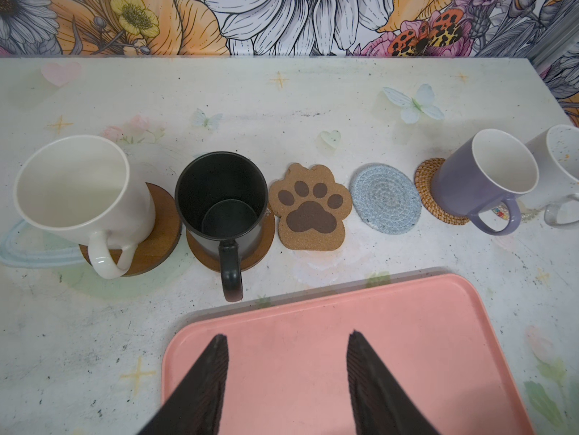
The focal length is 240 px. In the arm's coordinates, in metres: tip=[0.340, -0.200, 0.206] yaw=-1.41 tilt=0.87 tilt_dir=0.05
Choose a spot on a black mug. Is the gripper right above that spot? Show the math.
Black mug: pixel (221, 203)
Going straight down, the gripper lands at: (269, 330)
Gap right in the image ≈ -0.063 m
Gap up in the image ≈ 0.135 m
Image right, in the arm's axes = (cos(yaw), sin(yaw)) = (cos(-1.41), sin(-1.41)) = (0.160, -0.987)
Image up, in the arm's axes = (-sin(yaw), cos(yaw)) = (0.987, 0.160)
Move = gap right × image right + gap up × image up = -0.063 × (0.160, -0.987) + 0.135 × (0.987, 0.160) = (0.123, 0.084) m
Goal = tip + move = (0.340, -0.200) + (0.123, 0.084) = (0.463, -0.116) m
Length of the move = √(0.123² + 0.084²) = 0.149 m
Lined up (within 0.02 m)? 0.149 ≥ 0.02, so no
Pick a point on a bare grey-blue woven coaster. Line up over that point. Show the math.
Bare grey-blue woven coaster: pixel (385, 197)
Going straight down, the gripper lands at: (269, 330)
Gap right in the image ≈ 0.164 m
Gap up in the image ≈ 0.163 m
Image right, in the arm's axes = (cos(yaw), sin(yaw)) = (cos(-1.41), sin(-1.41)) = (0.160, -0.987)
Image up, in the arm's axes = (-sin(yaw), cos(yaw)) = (0.987, 0.160)
Move = gap right × image right + gap up × image up = 0.164 × (0.160, -0.987) + 0.163 × (0.987, 0.160) = (0.187, -0.136) m
Goal = tip + move = (0.340, -0.200) + (0.187, -0.136) = (0.527, -0.336) m
Length of the move = √(0.187² + (-0.136)²) = 0.231 m
Lined up before moving (within 0.02 m)? 0.231 ≥ 0.02, so no
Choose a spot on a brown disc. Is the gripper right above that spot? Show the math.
Brown disc: pixel (163, 233)
Going straight down, the gripper lands at: (269, 330)
Gap right in the image ≈ -0.127 m
Gap up in the image ≈ 0.099 m
Image right, in the arm's axes = (cos(yaw), sin(yaw)) = (cos(-1.41), sin(-1.41)) = (0.160, -0.987)
Image up, in the arm's axes = (-sin(yaw), cos(yaw)) = (0.987, 0.160)
Move = gap right × image right + gap up × image up = -0.127 × (0.160, -0.987) + 0.099 × (0.987, 0.160) = (0.077, 0.141) m
Goal = tip + move = (0.340, -0.200) + (0.077, 0.141) = (0.417, -0.059) m
Length of the move = √(0.077² + 0.141²) = 0.161 m
Lined up (within 0.02 m)? 0.161 ≥ 0.02, so no
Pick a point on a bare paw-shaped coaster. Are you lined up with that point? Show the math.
Bare paw-shaped coaster: pixel (309, 206)
Going straight down, the gripper lands at: (269, 330)
Gap right in the image ≈ 0.051 m
Gap up in the image ≈ 0.143 m
Image right, in the arm's axes = (cos(yaw), sin(yaw)) = (cos(-1.41), sin(-1.41)) = (0.160, -0.987)
Image up, in the arm's axes = (-sin(yaw), cos(yaw)) = (0.987, 0.160)
Move = gap right × image right + gap up × image up = 0.051 × (0.160, -0.987) + 0.143 × (0.987, 0.160) = (0.149, -0.027) m
Goal = tip + move = (0.340, -0.200) + (0.149, -0.027) = (0.489, -0.227) m
Length of the move = √(0.149² + (-0.027)²) = 0.151 m
Lined up (within 0.02 m)? 0.151 ≥ 0.02, so no
